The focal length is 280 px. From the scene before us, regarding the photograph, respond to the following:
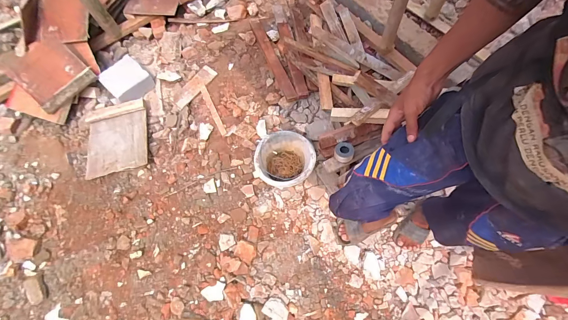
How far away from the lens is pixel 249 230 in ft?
4.170

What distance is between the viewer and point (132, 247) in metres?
1.229

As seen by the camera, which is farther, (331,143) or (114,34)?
(114,34)

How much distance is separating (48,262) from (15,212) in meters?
0.293

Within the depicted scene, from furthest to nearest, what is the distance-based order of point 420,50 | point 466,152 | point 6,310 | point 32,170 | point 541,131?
point 420,50, point 32,170, point 6,310, point 466,152, point 541,131

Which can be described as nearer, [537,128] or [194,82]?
[537,128]

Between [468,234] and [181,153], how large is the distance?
1.214 metres

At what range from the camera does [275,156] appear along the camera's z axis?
1361mm

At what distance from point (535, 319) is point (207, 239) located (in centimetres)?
136.4

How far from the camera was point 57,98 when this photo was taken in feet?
4.486

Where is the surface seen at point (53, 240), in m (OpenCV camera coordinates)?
(-1.005, 0.350, 1.236)

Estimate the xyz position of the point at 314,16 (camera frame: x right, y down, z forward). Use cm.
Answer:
(16.2, -75.6, 149.9)

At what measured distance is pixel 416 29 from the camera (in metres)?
1.567

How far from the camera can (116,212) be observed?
1.287m

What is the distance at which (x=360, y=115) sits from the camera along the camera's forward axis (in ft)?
4.112

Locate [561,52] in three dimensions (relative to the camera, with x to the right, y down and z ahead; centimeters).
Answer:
(31.5, -12.2, 32.2)

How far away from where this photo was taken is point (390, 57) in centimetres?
154.7

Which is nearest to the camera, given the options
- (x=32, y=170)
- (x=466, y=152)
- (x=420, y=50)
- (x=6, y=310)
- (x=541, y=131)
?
(x=541, y=131)

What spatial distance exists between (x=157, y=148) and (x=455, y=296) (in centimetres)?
148.8

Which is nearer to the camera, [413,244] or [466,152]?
[466,152]

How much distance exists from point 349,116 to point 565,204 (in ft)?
3.104

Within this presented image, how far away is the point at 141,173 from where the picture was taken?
1.354 m

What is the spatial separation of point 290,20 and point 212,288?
56.62 inches
